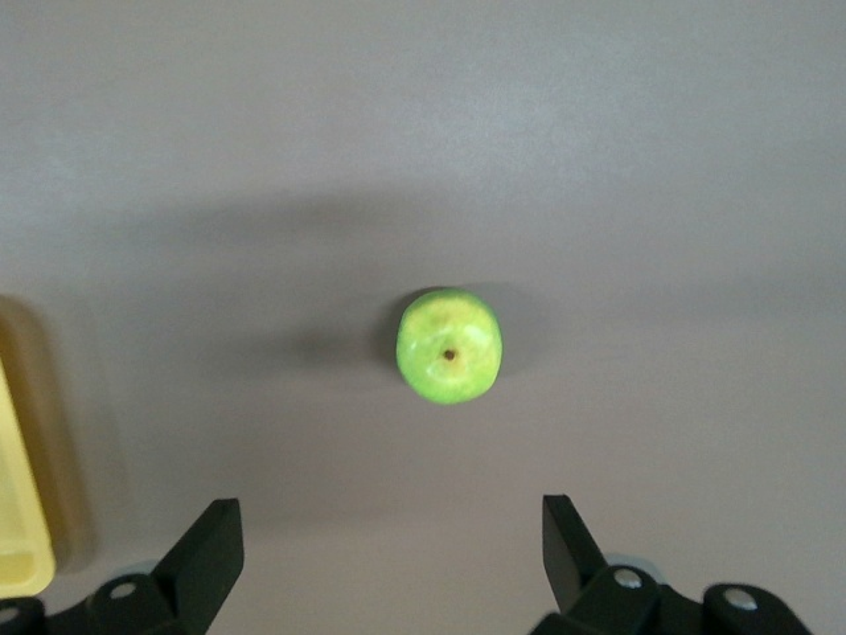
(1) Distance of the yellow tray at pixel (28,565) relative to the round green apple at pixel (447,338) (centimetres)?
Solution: About 42.6 centimetres, straight-line.
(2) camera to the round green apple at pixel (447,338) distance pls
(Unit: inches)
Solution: About 13.5 inches.
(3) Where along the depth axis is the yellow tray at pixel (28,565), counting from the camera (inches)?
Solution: It's about 17.5 inches away.
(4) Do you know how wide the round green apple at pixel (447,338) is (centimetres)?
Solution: 7.1 centimetres or so.
